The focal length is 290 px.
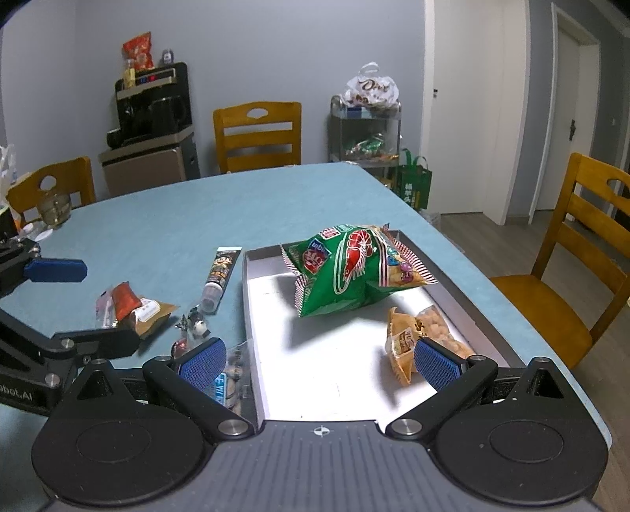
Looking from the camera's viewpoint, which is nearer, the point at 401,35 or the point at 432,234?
the point at 432,234

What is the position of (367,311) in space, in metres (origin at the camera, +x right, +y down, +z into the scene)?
(0.045, 0.041, 0.286)

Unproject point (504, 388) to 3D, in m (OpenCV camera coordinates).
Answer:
(0.061, 0.039, 0.078)

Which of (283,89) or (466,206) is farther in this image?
(466,206)

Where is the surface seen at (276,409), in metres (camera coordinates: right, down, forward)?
(-0.034, 0.104, 0.200)

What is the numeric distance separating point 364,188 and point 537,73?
215.2cm

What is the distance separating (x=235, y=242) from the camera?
409 mm

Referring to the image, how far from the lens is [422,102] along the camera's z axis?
4.802ft

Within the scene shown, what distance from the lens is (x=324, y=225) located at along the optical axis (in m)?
0.44

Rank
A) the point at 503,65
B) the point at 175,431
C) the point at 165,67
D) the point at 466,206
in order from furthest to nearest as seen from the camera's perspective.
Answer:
the point at 466,206
the point at 503,65
the point at 165,67
the point at 175,431

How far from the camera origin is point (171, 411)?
56 mm

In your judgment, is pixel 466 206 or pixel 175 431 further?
pixel 466 206

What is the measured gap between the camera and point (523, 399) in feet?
0.18

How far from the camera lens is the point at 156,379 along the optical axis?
7.3 centimetres

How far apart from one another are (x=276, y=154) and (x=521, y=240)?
1932mm

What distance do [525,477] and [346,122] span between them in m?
1.56

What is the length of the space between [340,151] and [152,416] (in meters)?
1.54

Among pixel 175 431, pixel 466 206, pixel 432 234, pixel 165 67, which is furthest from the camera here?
pixel 466 206

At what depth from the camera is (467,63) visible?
1412 millimetres

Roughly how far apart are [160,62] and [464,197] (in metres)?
2.28

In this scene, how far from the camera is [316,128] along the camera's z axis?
1.46 m

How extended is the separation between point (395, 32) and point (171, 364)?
179.4 centimetres

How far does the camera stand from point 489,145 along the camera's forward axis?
183.6 centimetres
